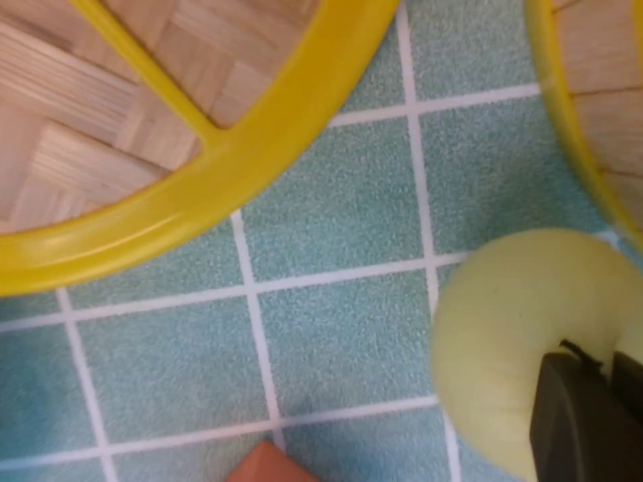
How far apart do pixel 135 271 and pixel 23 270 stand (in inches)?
1.07

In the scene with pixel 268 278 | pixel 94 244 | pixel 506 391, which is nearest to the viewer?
pixel 506 391

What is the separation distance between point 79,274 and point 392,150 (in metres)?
0.081

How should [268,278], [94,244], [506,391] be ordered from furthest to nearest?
[268,278], [94,244], [506,391]

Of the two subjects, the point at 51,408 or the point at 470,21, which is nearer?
the point at 470,21

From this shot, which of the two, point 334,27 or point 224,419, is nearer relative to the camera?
point 334,27

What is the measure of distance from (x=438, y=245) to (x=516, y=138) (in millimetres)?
33

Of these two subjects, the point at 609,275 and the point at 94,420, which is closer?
the point at 609,275

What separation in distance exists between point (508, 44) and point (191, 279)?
10.0 centimetres

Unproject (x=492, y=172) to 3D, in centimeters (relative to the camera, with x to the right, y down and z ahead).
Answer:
(4.4, -1.8, 15.4)

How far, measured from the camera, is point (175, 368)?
0.166 metres

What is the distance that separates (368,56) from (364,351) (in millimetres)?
78

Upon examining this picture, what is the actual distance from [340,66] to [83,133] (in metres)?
0.056

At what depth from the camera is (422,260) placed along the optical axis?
15.9 cm

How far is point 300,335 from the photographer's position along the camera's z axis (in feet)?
0.538

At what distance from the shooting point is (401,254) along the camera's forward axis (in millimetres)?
159

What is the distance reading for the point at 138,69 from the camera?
0.126 m

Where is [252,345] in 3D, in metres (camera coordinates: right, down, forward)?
(-0.019, 0.028, 0.165)

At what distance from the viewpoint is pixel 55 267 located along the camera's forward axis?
0.142m

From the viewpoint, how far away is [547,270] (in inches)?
4.61

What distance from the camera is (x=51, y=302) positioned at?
163mm

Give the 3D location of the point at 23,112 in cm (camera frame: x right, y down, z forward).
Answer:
(-6.1, -2.6, 12.8)

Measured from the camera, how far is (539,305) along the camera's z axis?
0.374 feet
